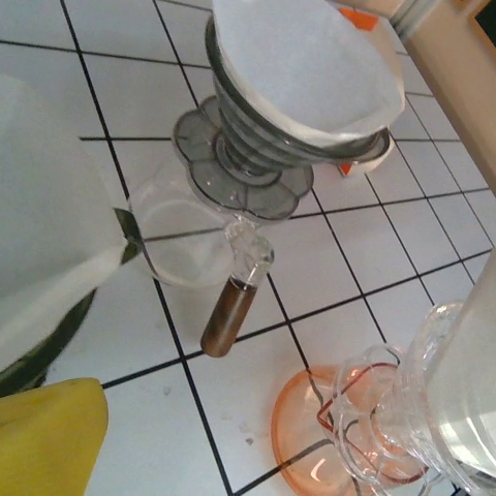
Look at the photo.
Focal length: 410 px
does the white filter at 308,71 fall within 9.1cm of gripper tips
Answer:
no
